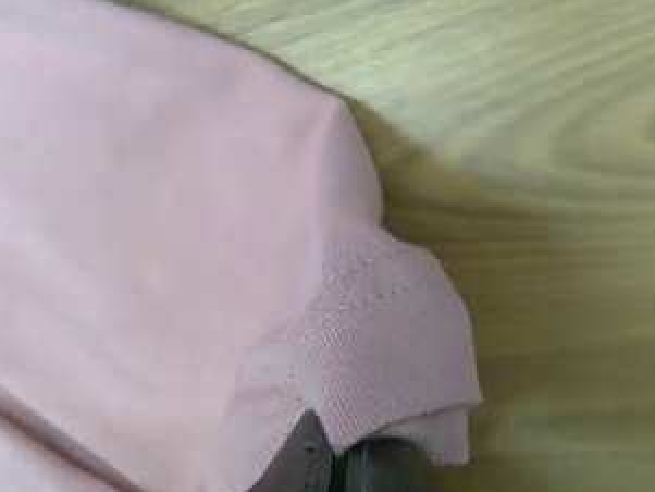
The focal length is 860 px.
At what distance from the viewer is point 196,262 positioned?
0.21 m

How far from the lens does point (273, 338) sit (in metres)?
0.20

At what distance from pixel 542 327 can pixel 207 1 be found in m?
0.11

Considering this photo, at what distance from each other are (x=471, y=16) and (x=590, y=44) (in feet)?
0.08

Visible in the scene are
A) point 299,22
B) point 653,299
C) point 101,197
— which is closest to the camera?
point 653,299

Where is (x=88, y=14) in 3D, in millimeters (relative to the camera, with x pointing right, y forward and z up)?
(-57, 212, 55)

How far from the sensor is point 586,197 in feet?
0.59

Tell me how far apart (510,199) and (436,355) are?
0.06 meters

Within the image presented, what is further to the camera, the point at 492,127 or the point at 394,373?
the point at 492,127

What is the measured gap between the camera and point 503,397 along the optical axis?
193 millimetres

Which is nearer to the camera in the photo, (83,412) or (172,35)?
(172,35)

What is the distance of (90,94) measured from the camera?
0.22 meters

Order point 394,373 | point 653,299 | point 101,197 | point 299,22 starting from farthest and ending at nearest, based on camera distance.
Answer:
point 101,197 > point 299,22 > point 653,299 > point 394,373

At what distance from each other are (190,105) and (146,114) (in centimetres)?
1.2

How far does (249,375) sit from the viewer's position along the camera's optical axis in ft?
0.69

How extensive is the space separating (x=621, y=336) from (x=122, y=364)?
12.7cm

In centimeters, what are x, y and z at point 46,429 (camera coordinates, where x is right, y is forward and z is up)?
(-7.8, 24.1, -5.1)

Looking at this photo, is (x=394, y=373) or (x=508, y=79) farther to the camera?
(x=508, y=79)

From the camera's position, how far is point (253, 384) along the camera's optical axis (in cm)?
20.6

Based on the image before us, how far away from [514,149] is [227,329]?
8.3 centimetres

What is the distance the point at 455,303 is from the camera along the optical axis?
0.500 feet

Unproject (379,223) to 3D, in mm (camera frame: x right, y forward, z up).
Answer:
(12, 188, 5)

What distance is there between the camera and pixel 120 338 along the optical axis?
0.745 ft
